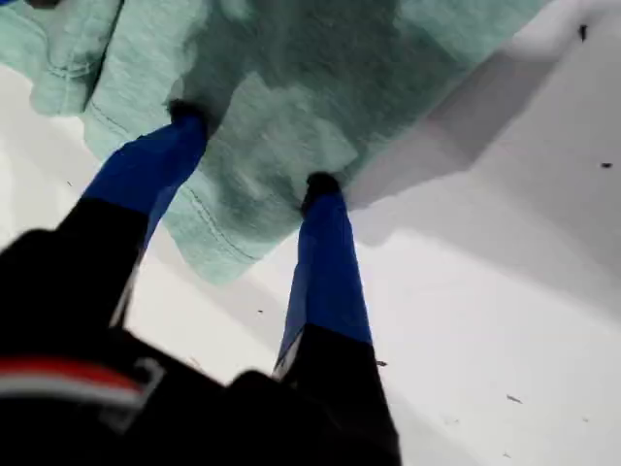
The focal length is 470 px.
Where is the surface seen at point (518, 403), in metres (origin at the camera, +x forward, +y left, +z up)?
(0.153, -0.067, -0.054)

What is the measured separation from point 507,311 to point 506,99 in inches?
2.40

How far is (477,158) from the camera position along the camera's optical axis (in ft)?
0.380

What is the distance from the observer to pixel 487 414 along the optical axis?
0.163 metres

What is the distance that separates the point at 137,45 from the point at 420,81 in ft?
0.289

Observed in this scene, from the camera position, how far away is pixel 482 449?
0.575 ft

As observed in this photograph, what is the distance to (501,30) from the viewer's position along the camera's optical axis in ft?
0.317

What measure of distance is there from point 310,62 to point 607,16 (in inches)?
2.51

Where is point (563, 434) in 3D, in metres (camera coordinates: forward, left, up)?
(0.151, -0.080, -0.063)

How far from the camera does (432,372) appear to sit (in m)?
0.166

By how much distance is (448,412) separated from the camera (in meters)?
0.174

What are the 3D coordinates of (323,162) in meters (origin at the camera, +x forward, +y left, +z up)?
(0.132, -0.004, 0.020)

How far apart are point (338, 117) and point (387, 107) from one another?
1.5cm

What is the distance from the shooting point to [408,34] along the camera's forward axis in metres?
0.106

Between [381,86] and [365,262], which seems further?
[365,262]

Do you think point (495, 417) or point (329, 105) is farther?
point (495, 417)

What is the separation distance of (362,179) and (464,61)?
44 mm

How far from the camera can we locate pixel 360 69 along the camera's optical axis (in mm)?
116

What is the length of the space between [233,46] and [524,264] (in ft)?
0.321

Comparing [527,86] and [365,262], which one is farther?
[365,262]

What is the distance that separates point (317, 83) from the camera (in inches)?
4.84
